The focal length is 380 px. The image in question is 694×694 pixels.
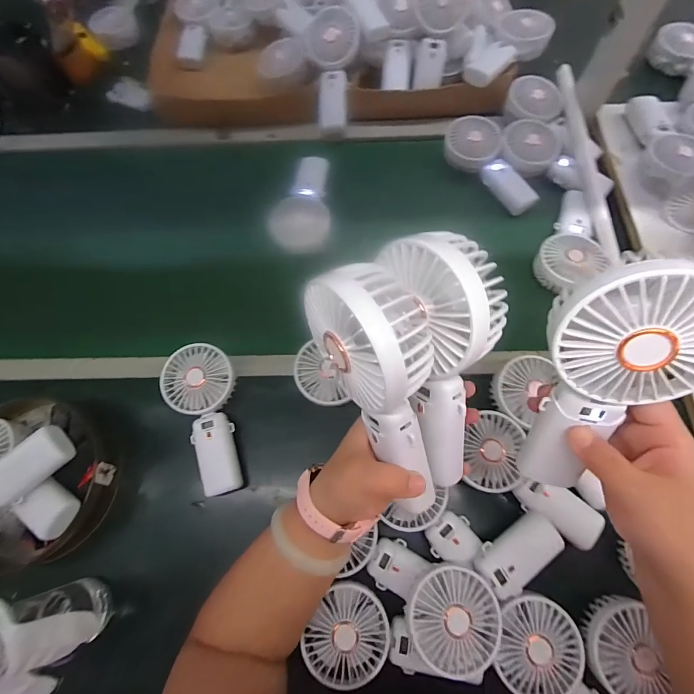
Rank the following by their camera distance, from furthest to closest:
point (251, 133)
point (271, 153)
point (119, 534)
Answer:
point (271, 153), point (251, 133), point (119, 534)

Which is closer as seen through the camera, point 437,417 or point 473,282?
point 473,282

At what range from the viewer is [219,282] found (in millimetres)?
971

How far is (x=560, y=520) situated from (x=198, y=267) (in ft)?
2.801

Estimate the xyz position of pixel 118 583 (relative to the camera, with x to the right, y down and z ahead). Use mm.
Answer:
(-270, 280, 450)

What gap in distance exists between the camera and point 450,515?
0.421 m

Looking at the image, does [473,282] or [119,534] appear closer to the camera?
[473,282]

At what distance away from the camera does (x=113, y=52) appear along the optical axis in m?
0.756

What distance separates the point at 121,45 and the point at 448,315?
98.9 centimetres

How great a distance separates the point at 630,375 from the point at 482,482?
240mm

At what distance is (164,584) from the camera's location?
451mm

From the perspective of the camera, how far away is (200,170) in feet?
2.995

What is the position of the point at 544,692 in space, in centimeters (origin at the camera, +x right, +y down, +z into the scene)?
(18.6, 32.5, 35.8)

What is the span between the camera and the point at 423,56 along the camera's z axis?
63.2 cm

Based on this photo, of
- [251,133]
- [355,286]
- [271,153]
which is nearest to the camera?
[355,286]

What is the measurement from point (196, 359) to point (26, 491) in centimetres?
21.6

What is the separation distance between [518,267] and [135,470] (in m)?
0.605

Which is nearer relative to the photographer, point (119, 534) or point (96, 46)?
point (119, 534)

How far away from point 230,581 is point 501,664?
10.75 inches

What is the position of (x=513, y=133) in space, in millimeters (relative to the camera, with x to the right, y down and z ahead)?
(266, -340, 606)

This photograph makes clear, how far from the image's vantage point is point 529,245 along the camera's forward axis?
0.582 m

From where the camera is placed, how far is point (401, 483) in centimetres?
25.2

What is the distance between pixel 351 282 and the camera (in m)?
0.203
